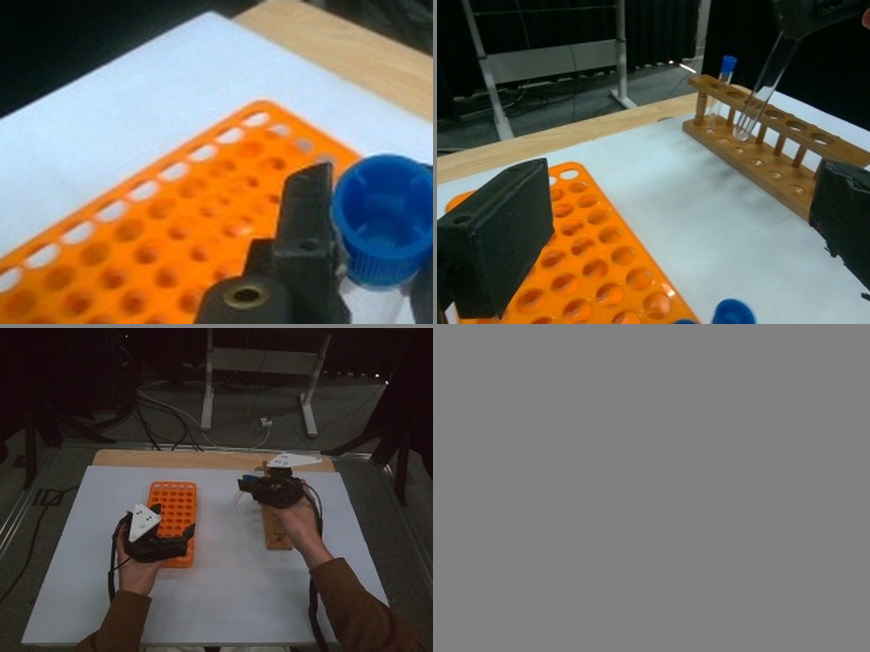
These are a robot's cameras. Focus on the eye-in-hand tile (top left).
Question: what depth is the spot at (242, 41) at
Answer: I'd estimate 54.9 cm.

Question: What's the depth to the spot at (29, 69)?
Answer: It's 117.2 cm away.

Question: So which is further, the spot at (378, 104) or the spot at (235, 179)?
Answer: Looks like the spot at (378, 104).

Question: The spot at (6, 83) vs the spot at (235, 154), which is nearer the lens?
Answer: The spot at (235, 154) is nearer.

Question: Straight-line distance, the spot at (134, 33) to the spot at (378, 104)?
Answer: Roughly 96.6 cm in a straight line.

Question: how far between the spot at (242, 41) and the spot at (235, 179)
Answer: I get 24.7 cm.

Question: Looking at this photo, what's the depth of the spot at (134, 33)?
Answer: Close to 131.6 cm.

